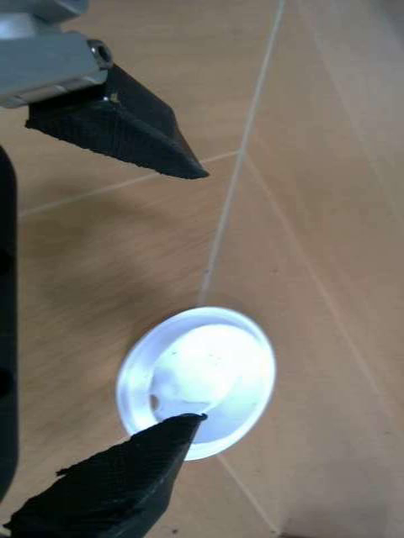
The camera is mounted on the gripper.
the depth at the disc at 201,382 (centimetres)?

Approx. 19.9 centimeters.

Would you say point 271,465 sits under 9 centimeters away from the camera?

No.

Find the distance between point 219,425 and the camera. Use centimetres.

Approx. 19.0 centimeters.

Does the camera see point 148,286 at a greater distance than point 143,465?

Yes.

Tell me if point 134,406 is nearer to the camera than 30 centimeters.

Yes.

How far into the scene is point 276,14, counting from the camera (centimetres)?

Approx. 26.5 centimeters.

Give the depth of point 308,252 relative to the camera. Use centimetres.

Approx. 25.4 centimeters.

